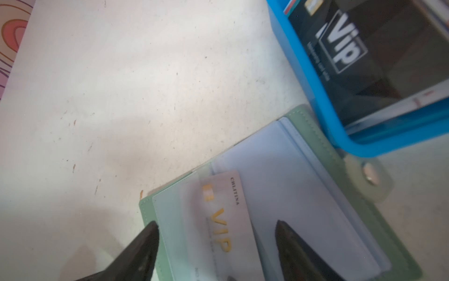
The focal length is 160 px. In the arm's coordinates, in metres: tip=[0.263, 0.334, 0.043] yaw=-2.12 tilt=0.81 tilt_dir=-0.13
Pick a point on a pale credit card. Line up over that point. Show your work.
Pale credit card: at (220, 242)
Going straight down, the gripper lands at: (225, 221)
Offset right in the picture ≈ -0.004 m
Offset up in the picture ≈ -0.013 m
Picture right, in the arm's axes = (cos(yaw), sin(yaw)) = (cos(-2.12), sin(-2.12)) = (-0.522, -0.853)
Picture up, in the arm's axes = (-sin(yaw), cos(yaw)) = (0.853, -0.522)
Move = offset right × picture right + offset up × picture up = -0.004 × (-0.522, -0.853) + (-0.013) × (0.853, -0.522) = (-0.009, 0.010) m
New position = tip + move = (0.263, 0.334) + (-0.009, 0.010) = (0.254, 0.344) m
Length of the move = √((-0.009)² + 0.010²) = 0.013 m
Lined up before the move (within 0.02 m)? 0.013 < 0.02, so yes
